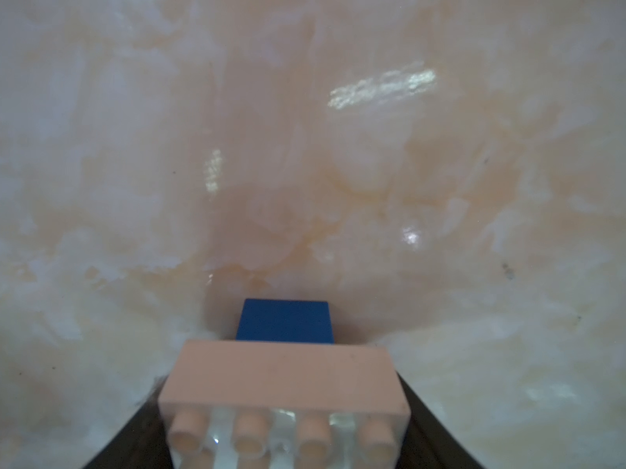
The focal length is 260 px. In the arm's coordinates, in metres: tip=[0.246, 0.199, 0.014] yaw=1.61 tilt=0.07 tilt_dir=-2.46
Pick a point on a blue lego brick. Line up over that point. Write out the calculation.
Blue lego brick: at (270, 313)
Where the gripper would land: (278, 357)
Error right in the image ~ -0.003 m
Error up in the image ~ 0.025 m
Image right, in the arm's axes = (cos(yaw), sin(yaw)) = (cos(1.61), sin(1.61)) = (-0.039, 0.999)
Image up, in the arm's axes = (-sin(yaw), cos(yaw)) = (-0.999, -0.039)
Move = error right * image right + error up * image up = -0.003 * (-0.039, 0.999) + 0.025 * (-0.999, -0.039) = (-0.025, -0.004) m
New position = tip + move = (0.246, 0.199) + (-0.025, -0.004) = (0.221, 0.195) m
Distance to move = sqrt((-0.025)**2 + (-0.004)**2) = 0.025 m
Lined up before the move (within 0.02 m)? 0.025 >= 0.02, so no
